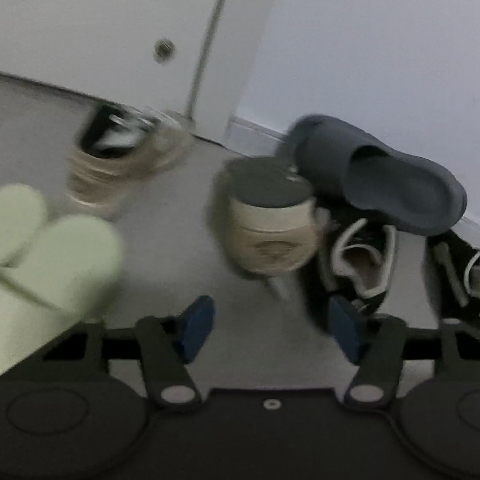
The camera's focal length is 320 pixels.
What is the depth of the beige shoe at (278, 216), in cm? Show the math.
Real span ≈ 7.7 cm
Opposite edges: (228, 215), (316, 217)
Span in the image = √((316 − 228)² + (217 − 215)²) = 88 px
Distance = focal length × real span ÷ span in the image = 320 × 7.7 ÷ 88 = 28.0 cm
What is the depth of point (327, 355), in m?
0.30
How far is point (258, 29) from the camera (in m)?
0.39
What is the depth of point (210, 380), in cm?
24.7
